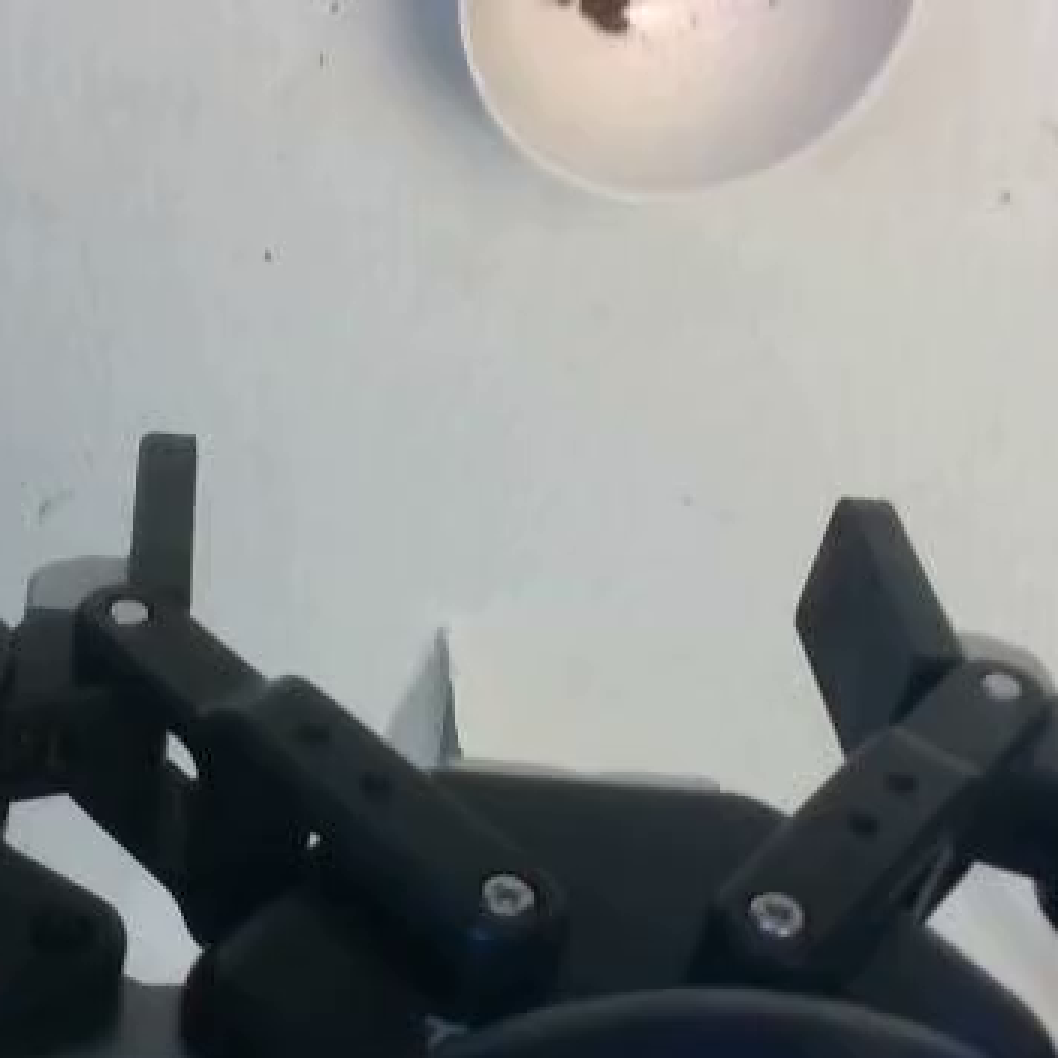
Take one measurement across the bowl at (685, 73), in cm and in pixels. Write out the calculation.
Real size: about 10.2 cm
Edge pixels: (480, 97), (863, 97)
Size in the image = 863 - 480 = 383 px
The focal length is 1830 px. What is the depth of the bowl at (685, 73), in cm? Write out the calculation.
Distance from the camera = focal length * real size / size in the image = 1830 * 10.2 / 383 = 48.7 cm
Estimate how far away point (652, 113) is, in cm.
53.1
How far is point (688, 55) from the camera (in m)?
0.530
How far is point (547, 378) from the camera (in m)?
0.619
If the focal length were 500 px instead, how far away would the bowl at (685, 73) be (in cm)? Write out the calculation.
Distance from the camera = focal length * real size / size in the image = 500 * 10.2 / 383 = 13.3 cm
